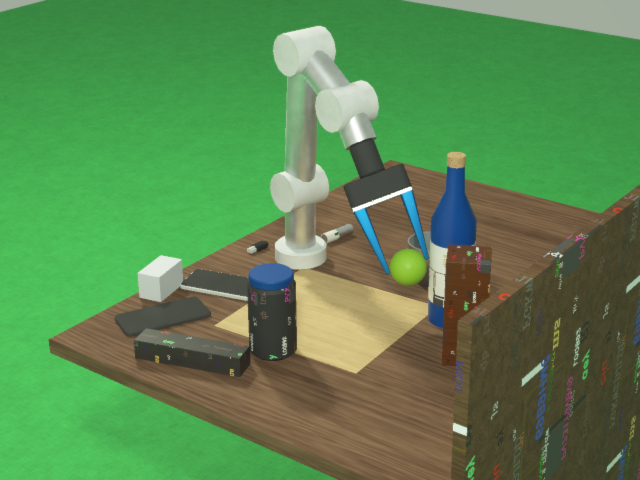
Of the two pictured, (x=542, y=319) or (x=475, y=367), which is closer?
(x=475, y=367)

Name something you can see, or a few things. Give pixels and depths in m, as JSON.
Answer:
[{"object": "box", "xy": [463, 290], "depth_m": 1.884}, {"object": "block", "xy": [160, 278], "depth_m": 2.135}]

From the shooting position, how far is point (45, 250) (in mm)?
4079

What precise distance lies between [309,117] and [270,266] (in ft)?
1.088

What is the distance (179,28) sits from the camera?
6.661 m

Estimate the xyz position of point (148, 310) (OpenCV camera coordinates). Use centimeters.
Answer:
(-29.9, 12.3, 210.8)

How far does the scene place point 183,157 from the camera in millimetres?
4862

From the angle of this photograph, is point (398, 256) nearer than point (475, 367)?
No

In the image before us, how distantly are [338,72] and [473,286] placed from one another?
46.2 cm

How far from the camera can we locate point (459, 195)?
1.975m

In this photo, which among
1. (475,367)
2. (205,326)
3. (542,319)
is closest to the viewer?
(475,367)

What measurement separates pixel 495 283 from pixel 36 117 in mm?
3543

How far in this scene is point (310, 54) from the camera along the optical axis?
2.079 meters

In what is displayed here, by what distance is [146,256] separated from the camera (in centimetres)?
403.0

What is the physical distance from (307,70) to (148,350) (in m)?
0.551

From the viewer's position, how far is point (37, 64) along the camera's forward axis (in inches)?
238.56

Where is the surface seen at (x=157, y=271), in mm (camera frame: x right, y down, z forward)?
(-289, 56, 2151)

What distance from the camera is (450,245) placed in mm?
1922
